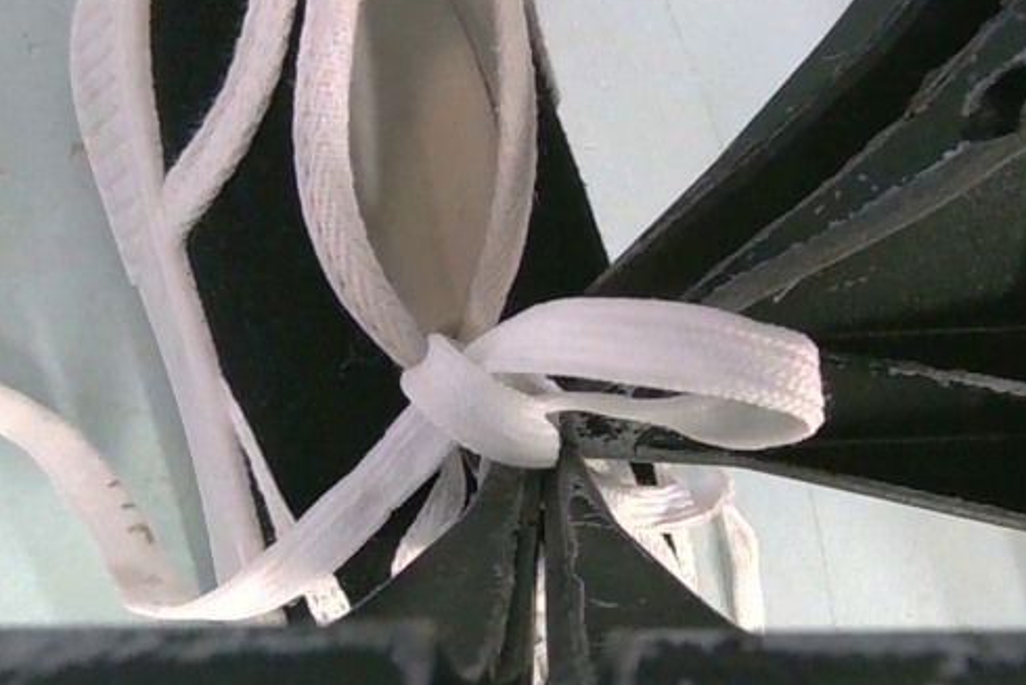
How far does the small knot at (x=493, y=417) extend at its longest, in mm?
24
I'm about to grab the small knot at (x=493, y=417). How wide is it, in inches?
0.4
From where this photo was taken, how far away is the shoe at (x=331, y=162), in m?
0.124
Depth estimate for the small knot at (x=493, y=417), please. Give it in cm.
12.1
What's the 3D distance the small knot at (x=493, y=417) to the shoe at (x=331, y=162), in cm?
4.2
